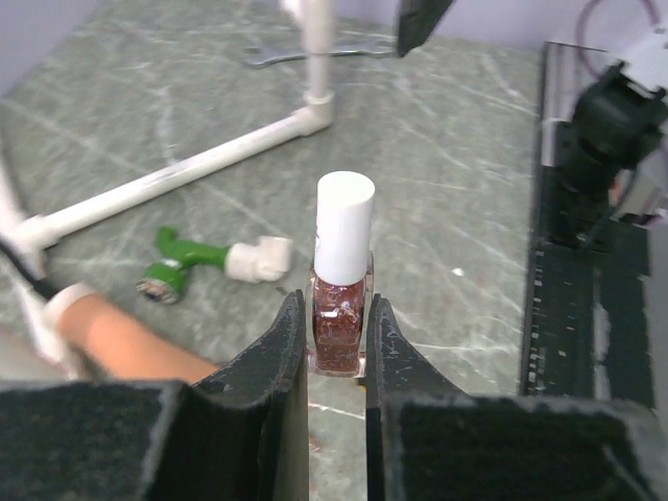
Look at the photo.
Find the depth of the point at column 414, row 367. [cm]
8.6 cm
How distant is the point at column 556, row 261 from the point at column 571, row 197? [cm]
8.6 cm
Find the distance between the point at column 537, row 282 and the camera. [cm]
46.4 cm
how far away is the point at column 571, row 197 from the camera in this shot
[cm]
50.6 cm
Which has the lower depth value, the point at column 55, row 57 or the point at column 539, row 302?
the point at column 539, row 302
